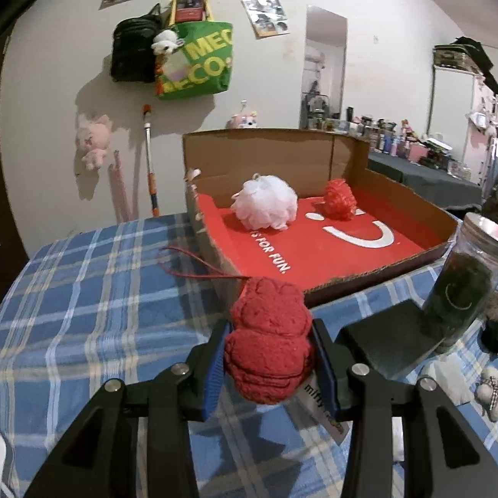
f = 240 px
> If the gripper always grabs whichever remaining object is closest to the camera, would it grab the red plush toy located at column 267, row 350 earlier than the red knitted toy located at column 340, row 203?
yes
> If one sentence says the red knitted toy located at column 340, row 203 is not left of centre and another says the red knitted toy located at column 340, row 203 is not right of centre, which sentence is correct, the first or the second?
the first
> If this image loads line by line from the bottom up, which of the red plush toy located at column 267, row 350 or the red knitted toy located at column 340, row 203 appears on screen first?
the red plush toy
